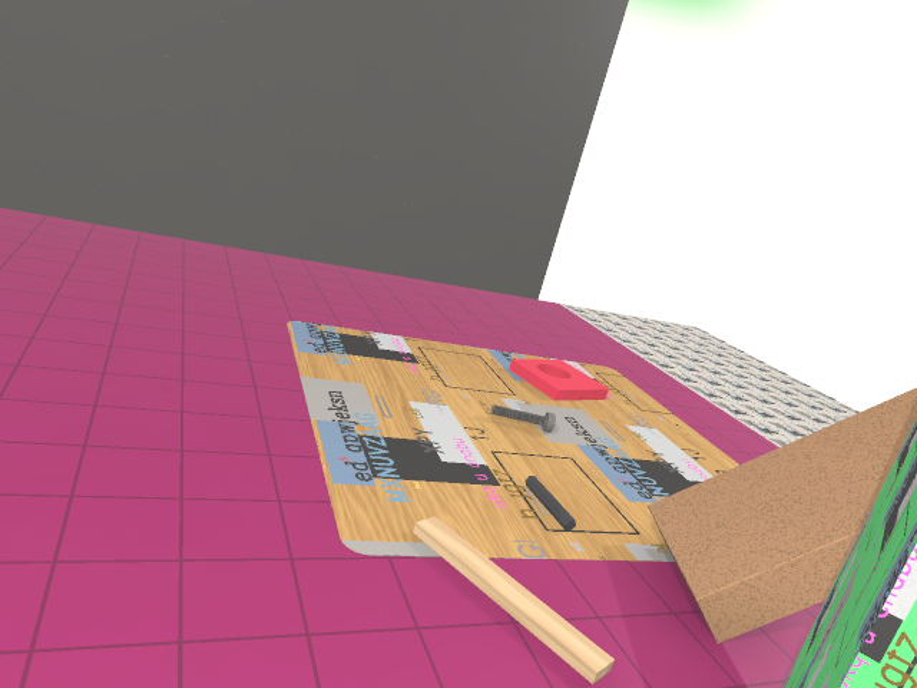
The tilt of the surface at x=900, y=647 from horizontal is 90°.
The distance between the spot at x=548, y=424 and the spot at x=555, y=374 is 15 centimetres.
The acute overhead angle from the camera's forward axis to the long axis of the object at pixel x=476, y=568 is 50°.
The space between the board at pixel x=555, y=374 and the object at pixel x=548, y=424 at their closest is 7 centimetres.
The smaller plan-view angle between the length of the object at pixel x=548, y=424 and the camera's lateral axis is 2°.
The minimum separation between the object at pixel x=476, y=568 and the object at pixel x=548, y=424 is 17 centimetres.
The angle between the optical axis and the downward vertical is 73°.
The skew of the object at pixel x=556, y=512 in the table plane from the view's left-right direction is 66°.
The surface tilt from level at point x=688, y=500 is 42°.
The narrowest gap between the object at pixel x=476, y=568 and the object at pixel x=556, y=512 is 7 centimetres.
